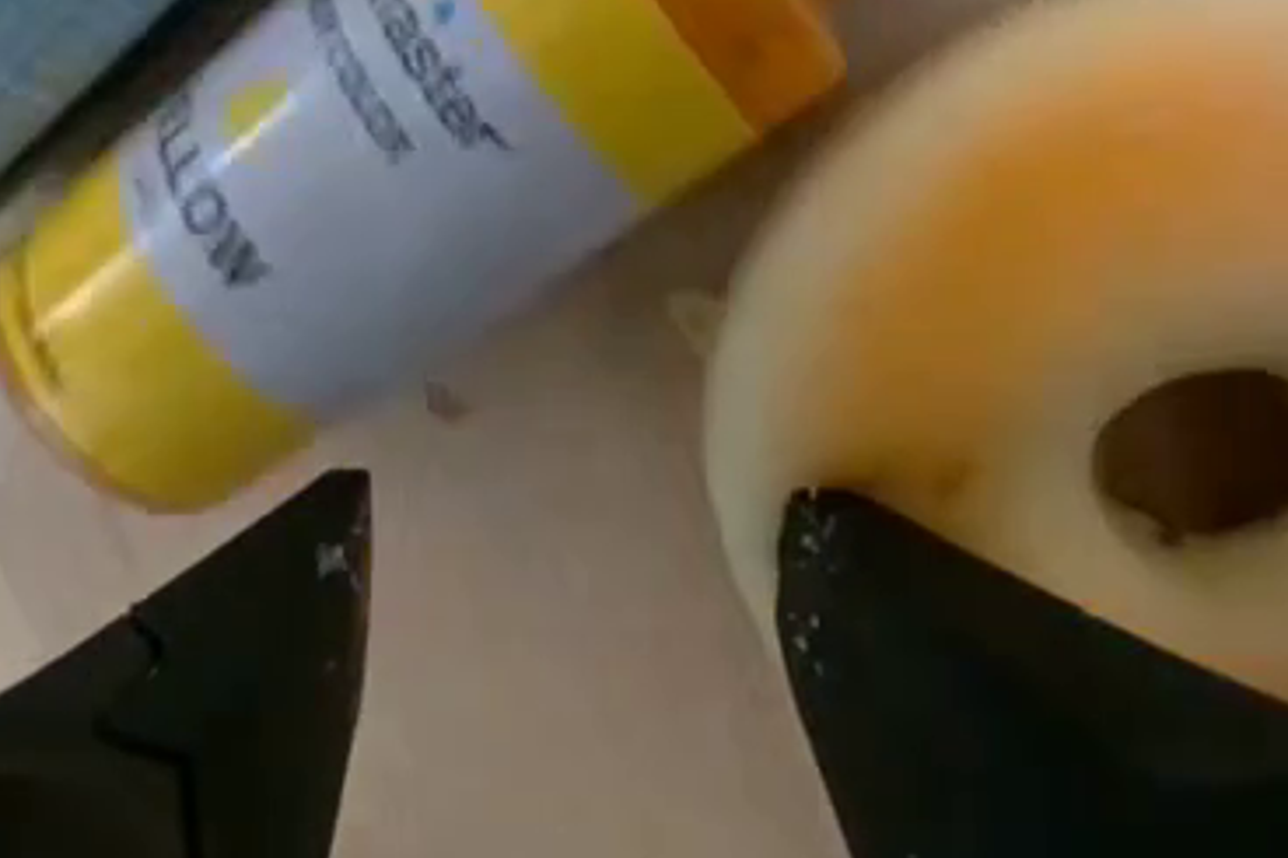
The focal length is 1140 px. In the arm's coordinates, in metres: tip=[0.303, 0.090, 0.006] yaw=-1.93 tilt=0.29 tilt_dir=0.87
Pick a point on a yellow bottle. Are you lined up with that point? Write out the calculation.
Yellow bottle: pixel (411, 141)
Spot straight below the gripper: (616, 452)
Offset right in the picture ≈ -0.013 m
Offset up in the picture ≈ 0.037 m
Picture right, in the arm's axes = (cos(yaw), sin(yaw)) = (cos(-1.93), sin(-1.93)) = (-0.352, -0.936)
Picture up, in the arm's axes = (-sin(yaw), cos(yaw)) = (0.936, -0.352)
Move = offset right × picture right + offset up × picture up = -0.013 × (-0.352, -0.936) + 0.037 × (0.936, -0.352) = (0.039, -0.001) m
New position = tip + move = (0.303, 0.090) + (0.039, -0.001) = (0.342, 0.089) m
Length of the move = √(0.039² + (-0.001)²) = 0.039 m
Lined up (within 0.02 m)? 0.039 ≥ 0.02, so no
